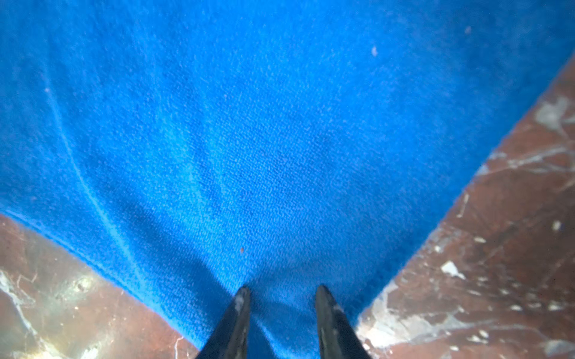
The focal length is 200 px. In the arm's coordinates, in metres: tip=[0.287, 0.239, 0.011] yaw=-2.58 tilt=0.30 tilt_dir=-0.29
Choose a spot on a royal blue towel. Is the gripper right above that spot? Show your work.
Royal blue towel: at (230, 145)
Where the gripper would land: (278, 295)
Error right in the picture ≈ -0.021 m
Error up in the picture ≈ 0.065 m
Picture right, in the arm's axes = (cos(yaw), sin(yaw)) = (cos(-2.58), sin(-2.58)) = (-0.846, -0.533)
Picture up, in the arm's axes = (-sin(yaw), cos(yaw)) = (0.533, -0.846)
Move = error right × picture right + error up × picture up = -0.021 × (-0.846, -0.533) + 0.065 × (0.533, -0.846) = (0.052, -0.044) m
New position = tip + move = (0.287, 0.239) + (0.052, -0.044) = (0.339, 0.195) m
Distance to move = √(0.052² + (-0.044)²) = 0.068 m
Lined up (within 0.02 m)? 0.068 ≥ 0.02, so no
